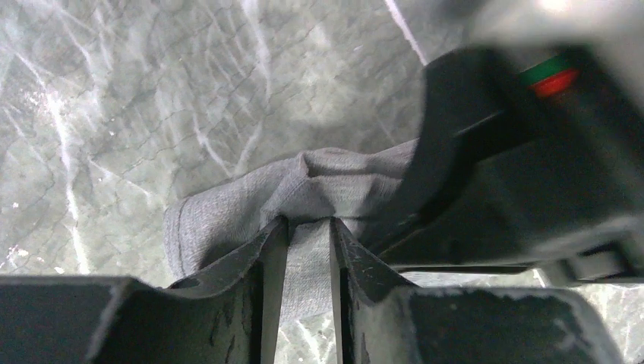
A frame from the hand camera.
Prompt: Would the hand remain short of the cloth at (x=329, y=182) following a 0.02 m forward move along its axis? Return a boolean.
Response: false

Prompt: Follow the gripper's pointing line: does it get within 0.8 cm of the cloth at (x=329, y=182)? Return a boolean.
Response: false

